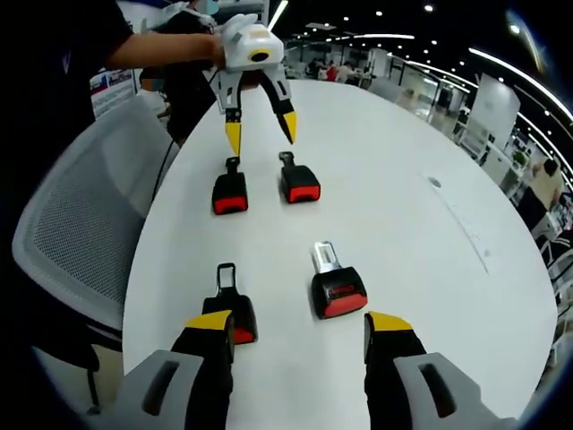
Q1. Which of these two is further from the camera: the spot at (x=202, y=140), the spot at (x=183, y=171)? Reply in plain English.
A1. Of the pair the spot at (x=202, y=140) and the spot at (x=183, y=171), the one farther out is the spot at (x=202, y=140).

Q2. What distance is the spot at (x=280, y=325) from the camera at? In mm, please. Reply in plain English.
A2. The camera sees the spot at (x=280, y=325) at a depth of 172 millimetres.

Q3. farther from camera: the spot at (x=438, y=322) than the spot at (x=425, y=187)?
A3. No.

Q4. i need the depth for the spot at (x=260, y=116)
In mm, please. Reply in plain English.
A4. The spot at (x=260, y=116) has a depth from the camera of 544 millimetres.

